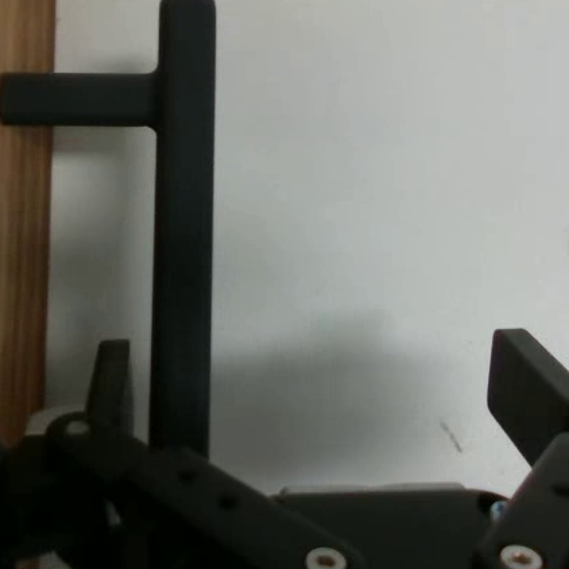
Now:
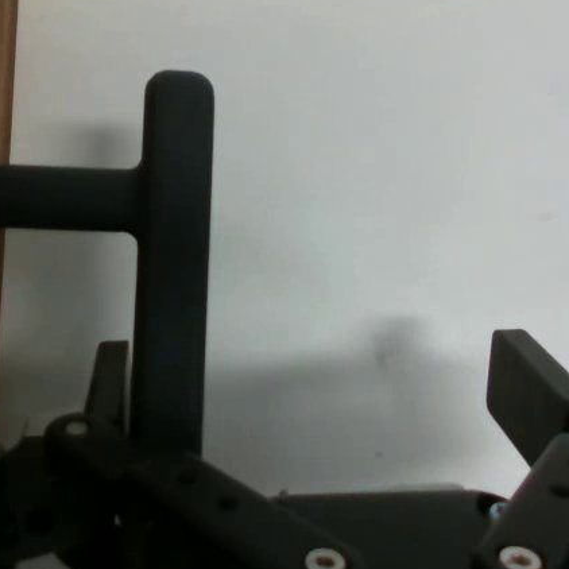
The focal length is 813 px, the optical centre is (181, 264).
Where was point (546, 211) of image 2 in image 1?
out of view
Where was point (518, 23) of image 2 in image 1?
out of view
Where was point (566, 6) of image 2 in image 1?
out of view
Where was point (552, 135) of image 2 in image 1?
out of view
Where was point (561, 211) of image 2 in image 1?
out of view
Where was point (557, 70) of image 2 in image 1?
out of view
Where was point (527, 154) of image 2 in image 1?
out of view
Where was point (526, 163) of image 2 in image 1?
out of view
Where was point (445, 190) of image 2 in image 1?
out of view
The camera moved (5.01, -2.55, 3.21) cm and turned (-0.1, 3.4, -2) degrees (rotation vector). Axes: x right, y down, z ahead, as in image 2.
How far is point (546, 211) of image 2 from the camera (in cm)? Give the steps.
In image 1: out of view, so can't triangulate
Estimated depth ≈ 22.9 cm
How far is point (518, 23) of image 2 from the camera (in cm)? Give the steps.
In image 1: out of view, so can't triangulate
Estimated depth ≈ 23.2 cm
